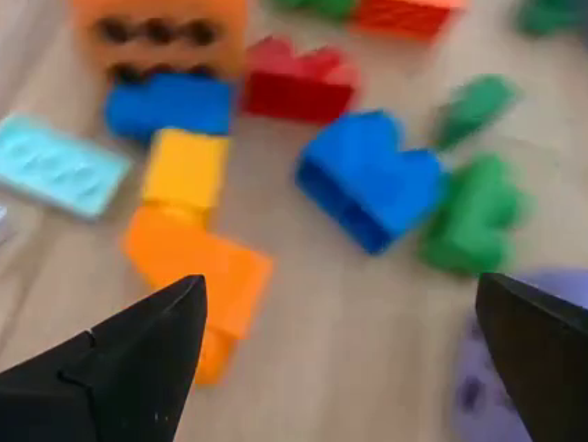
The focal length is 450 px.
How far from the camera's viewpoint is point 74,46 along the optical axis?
257 millimetres

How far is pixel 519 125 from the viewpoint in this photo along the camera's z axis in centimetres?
29.9

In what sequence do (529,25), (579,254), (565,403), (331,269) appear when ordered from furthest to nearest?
(529,25)
(579,254)
(331,269)
(565,403)

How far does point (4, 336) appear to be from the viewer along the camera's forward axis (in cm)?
19.3

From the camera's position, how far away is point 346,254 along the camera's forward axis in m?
0.239

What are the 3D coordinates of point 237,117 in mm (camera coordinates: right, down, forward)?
(-33, -60, 260)

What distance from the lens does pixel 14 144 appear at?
0.216 meters

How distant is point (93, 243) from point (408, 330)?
0.162 meters

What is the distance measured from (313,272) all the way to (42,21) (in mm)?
215

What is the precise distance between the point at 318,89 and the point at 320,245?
0.279ft

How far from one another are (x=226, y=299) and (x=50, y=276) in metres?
0.086

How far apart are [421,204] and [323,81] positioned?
0.274ft

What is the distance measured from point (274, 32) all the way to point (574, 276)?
223 millimetres

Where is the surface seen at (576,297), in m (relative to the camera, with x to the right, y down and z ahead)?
(0.107, 0.029, 0.169)

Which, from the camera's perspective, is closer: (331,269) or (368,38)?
(331,269)

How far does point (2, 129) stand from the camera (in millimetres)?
218

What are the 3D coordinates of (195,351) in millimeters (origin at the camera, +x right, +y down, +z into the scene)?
(-21, 28, 98)

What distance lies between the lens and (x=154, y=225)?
194 mm

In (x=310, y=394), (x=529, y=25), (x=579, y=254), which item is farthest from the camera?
(x=529, y=25)

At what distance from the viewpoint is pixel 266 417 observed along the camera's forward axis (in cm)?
20.1

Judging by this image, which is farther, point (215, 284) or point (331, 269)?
point (331, 269)

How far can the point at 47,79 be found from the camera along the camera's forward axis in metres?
0.245

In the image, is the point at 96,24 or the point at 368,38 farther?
the point at 368,38
